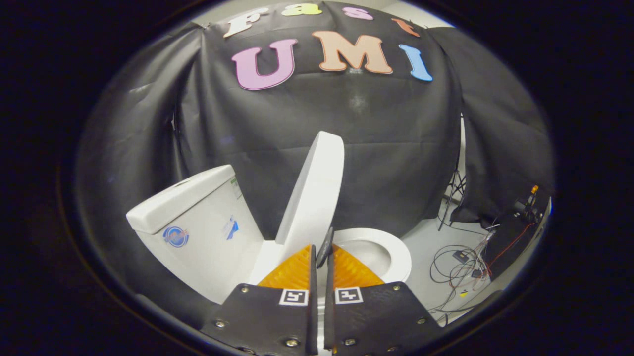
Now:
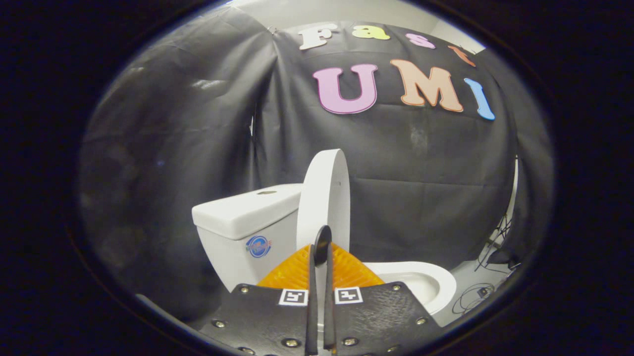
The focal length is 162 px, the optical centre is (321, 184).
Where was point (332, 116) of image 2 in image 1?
[250, 93]
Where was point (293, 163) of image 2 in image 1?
[218, 147]
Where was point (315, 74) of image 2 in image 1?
[234, 57]
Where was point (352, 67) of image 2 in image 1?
[271, 44]
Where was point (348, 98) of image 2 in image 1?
[265, 73]
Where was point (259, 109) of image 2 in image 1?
[179, 102]
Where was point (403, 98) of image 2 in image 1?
[322, 65]
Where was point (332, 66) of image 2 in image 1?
[251, 47]
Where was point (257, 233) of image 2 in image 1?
[170, 224]
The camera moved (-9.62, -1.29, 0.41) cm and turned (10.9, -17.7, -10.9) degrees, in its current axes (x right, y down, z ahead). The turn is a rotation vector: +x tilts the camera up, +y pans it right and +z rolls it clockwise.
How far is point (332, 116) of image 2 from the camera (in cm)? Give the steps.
Same point in image 1: (250, 93)
Lens distortion: too large to triangulate
Depth ≈ 71.4 cm
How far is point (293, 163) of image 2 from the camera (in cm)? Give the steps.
Same point in image 1: (218, 147)
Lens distortion: too large to triangulate
Depth ≈ 75.3 cm
